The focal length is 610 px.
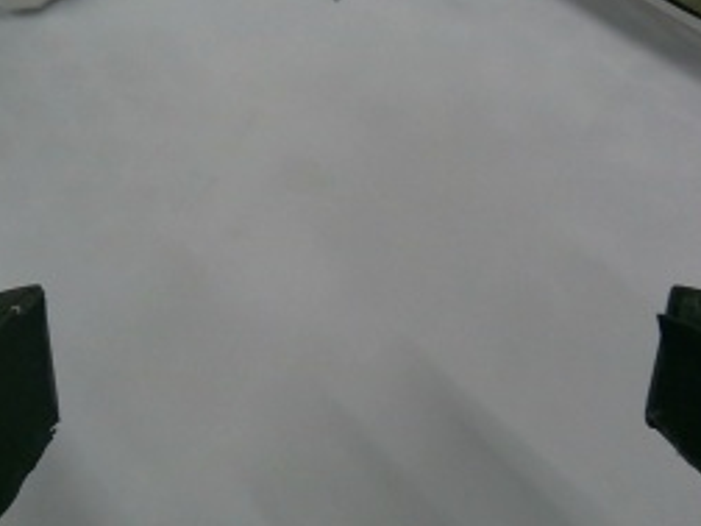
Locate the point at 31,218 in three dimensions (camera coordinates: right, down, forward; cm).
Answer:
(-8.6, -1.2, 15.6)

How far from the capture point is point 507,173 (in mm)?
169

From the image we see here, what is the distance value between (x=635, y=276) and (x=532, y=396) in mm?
42

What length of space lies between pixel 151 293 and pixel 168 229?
0.062ft

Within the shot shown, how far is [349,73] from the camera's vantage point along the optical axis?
185mm

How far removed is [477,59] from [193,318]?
0.117 m

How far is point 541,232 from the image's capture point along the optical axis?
0.160m

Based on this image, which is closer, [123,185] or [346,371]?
[346,371]

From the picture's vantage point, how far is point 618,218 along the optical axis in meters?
0.163

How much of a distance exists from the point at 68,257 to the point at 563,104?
0.145 metres

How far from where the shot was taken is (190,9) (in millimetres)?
197

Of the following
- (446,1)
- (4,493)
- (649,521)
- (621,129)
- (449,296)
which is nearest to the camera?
(4,493)

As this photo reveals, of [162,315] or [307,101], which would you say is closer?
[162,315]

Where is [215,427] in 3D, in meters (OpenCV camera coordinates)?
(-0.030, 0.036, 0.131)

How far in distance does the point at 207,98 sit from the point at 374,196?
0.197 ft

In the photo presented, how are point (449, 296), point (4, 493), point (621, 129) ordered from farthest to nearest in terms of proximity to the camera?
1. point (621, 129)
2. point (449, 296)
3. point (4, 493)

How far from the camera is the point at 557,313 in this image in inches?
5.85

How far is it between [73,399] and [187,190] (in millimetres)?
62

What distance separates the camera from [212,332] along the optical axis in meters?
0.142

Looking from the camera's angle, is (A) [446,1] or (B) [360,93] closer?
(B) [360,93]

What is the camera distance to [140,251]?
0.152m

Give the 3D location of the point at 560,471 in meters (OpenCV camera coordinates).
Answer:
(0.044, 0.044, 0.131)

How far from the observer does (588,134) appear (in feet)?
0.577
